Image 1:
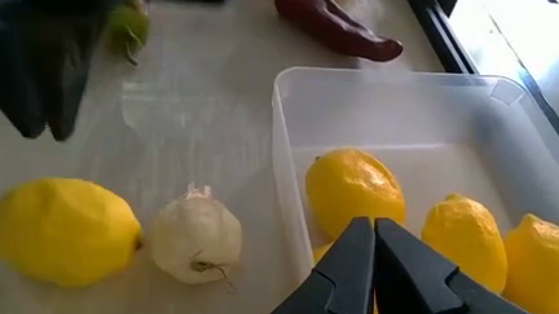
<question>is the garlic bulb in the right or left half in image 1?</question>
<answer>left</answer>
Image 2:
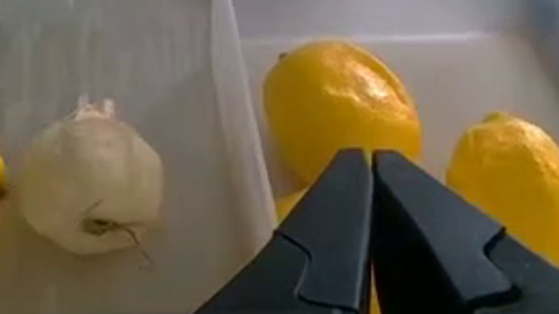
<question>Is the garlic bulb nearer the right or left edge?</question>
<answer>left</answer>
